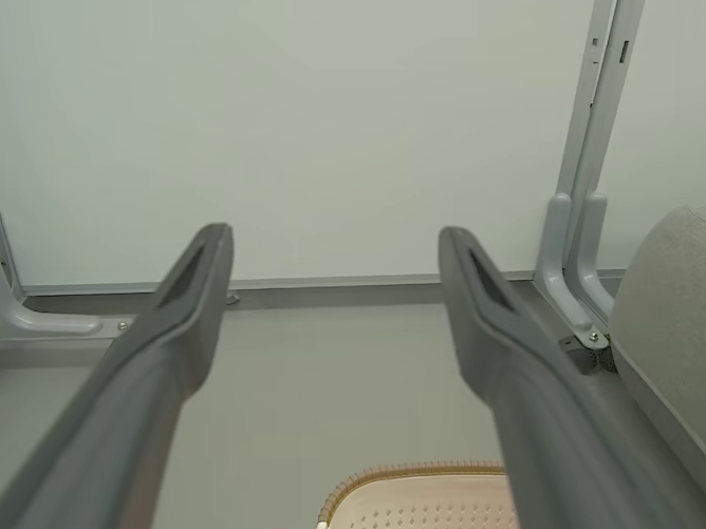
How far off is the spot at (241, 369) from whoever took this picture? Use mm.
843mm

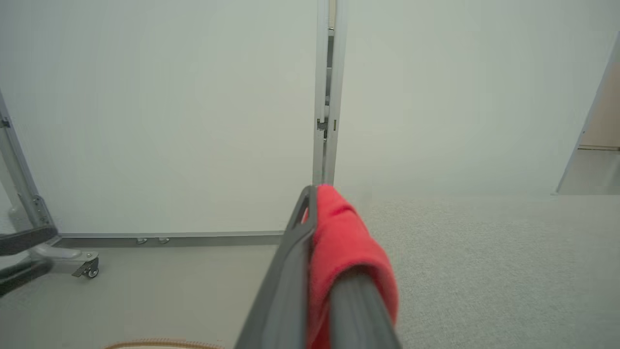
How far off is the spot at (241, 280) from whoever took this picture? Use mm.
767mm

